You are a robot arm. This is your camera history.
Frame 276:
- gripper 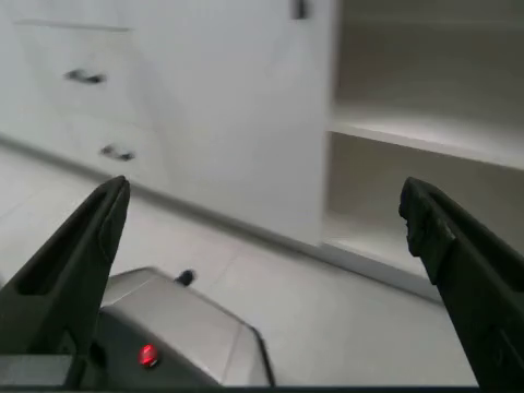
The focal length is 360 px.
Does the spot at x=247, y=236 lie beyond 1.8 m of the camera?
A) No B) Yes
A)
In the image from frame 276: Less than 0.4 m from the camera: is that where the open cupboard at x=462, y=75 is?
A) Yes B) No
B)
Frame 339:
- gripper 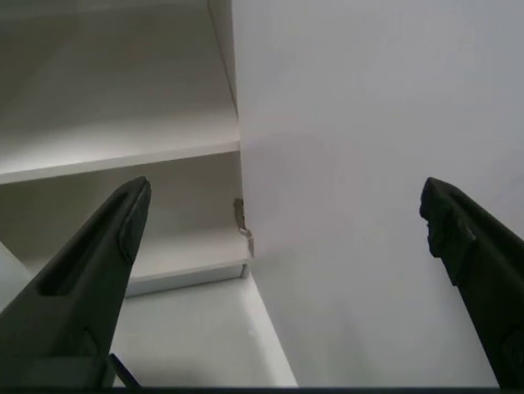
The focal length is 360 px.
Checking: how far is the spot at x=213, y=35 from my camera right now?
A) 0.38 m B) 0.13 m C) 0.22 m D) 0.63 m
D)
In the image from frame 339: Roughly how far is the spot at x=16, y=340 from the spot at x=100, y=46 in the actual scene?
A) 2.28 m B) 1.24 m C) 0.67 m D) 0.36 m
C)
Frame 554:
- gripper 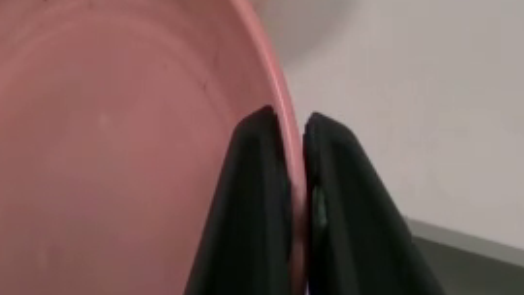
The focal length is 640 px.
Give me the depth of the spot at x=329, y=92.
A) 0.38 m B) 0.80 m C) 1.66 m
A)
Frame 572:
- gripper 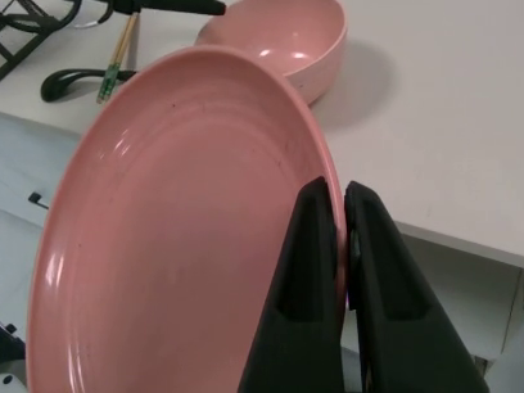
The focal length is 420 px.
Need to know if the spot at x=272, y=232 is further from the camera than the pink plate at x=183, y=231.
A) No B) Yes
A)
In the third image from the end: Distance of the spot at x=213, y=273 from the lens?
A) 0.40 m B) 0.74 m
B)
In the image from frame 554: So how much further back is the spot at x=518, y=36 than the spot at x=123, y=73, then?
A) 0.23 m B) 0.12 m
A)
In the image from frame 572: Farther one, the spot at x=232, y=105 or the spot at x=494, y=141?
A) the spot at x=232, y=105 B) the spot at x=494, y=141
B)
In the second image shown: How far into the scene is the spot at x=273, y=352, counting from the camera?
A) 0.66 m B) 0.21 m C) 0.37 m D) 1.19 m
A)
